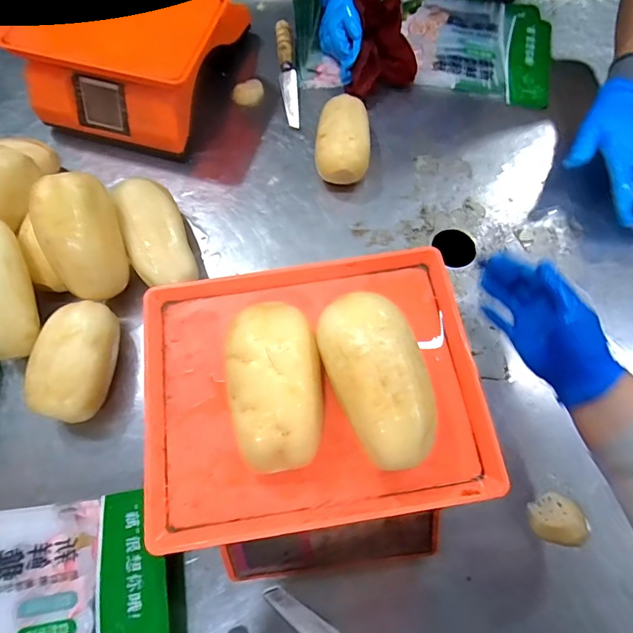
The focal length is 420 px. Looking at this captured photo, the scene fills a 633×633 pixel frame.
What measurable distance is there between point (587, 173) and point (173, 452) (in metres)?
0.648

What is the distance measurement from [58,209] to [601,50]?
2.812ft

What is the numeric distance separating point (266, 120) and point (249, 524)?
58.0 cm

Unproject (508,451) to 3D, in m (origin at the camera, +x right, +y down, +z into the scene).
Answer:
(0.225, 0.158, 0.498)

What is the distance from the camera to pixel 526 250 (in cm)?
58.0

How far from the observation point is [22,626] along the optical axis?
399 millimetres

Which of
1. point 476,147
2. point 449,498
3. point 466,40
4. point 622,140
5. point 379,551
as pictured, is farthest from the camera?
point 466,40

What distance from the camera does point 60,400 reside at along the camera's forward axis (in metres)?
0.449

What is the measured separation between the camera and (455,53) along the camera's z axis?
27.62 inches

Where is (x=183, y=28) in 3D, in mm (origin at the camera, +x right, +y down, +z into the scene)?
(-179, -387, 571)

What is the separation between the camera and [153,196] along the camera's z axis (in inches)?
20.88

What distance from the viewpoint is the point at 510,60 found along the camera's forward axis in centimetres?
69.8

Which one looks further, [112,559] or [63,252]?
[63,252]

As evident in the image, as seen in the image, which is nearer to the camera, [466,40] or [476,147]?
[476,147]

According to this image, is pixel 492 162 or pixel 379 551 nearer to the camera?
pixel 379 551

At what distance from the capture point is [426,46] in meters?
0.707

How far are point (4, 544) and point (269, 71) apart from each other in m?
0.731

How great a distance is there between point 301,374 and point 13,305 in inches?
14.35

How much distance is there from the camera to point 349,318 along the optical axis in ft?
1.094

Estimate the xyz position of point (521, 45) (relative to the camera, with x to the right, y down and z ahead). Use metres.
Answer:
(0.344, -0.455, 0.713)

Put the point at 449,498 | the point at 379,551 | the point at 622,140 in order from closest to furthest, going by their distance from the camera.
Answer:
the point at 449,498 → the point at 379,551 → the point at 622,140

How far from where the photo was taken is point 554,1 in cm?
76.3

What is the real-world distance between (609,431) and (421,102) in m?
0.545
